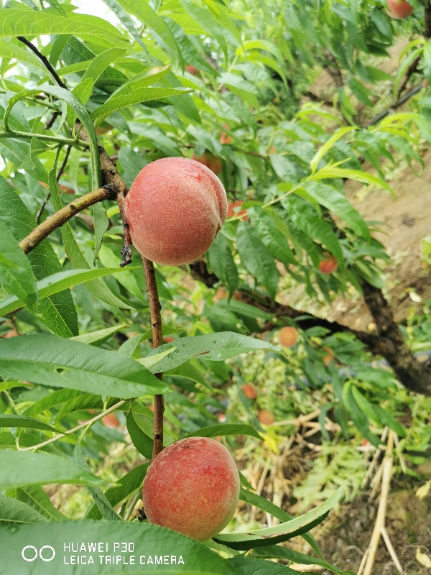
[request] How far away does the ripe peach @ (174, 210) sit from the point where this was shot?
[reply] roughly 15.1 inches
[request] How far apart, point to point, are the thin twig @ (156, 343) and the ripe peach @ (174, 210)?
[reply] roughly 3.3 inches
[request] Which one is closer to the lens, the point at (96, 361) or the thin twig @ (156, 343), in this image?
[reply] the point at (96, 361)
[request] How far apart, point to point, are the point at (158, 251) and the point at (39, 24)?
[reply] roughly 5.9 inches
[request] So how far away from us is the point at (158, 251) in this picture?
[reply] roughly 15.4 inches
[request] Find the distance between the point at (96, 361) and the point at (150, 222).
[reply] roughly 4.4 inches
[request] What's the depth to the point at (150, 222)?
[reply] roughly 15.0 inches
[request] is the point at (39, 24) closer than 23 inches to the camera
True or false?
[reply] true
